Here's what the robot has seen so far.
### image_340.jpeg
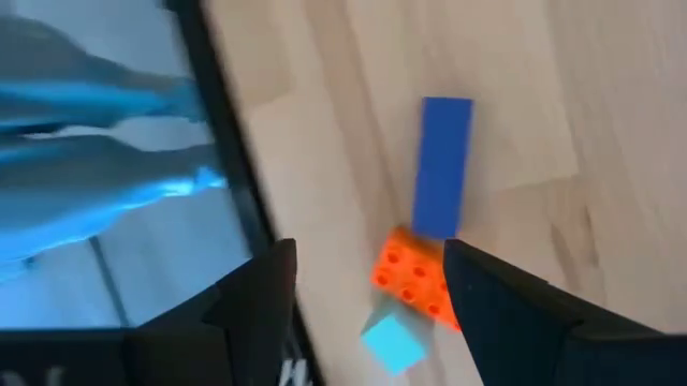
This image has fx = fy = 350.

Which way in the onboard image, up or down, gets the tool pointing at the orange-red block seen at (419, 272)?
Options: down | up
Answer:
down
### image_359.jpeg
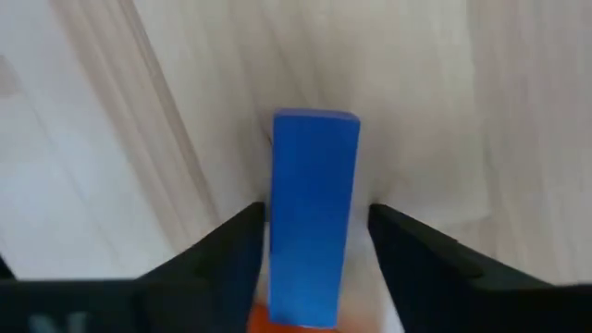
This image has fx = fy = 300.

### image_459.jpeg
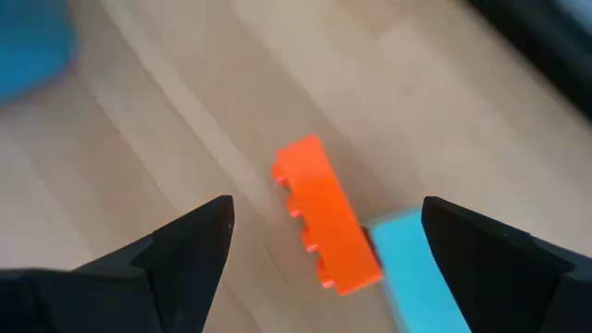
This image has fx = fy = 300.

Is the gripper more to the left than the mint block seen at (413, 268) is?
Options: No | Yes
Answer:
Yes
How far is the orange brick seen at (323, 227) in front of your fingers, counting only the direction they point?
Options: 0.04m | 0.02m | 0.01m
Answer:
0.01m
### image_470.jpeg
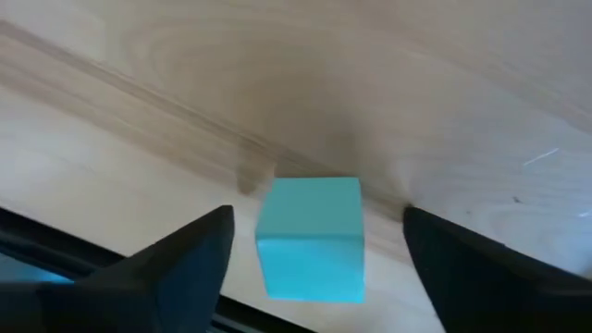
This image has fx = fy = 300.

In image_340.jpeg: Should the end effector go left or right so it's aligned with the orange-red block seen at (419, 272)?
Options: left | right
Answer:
right
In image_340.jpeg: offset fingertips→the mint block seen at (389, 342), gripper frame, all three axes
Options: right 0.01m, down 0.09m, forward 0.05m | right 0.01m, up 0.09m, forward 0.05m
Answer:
right 0.01m, down 0.09m, forward 0.05m
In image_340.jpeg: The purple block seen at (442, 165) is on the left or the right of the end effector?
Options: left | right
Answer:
right
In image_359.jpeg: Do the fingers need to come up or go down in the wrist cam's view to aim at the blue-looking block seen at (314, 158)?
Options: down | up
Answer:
up
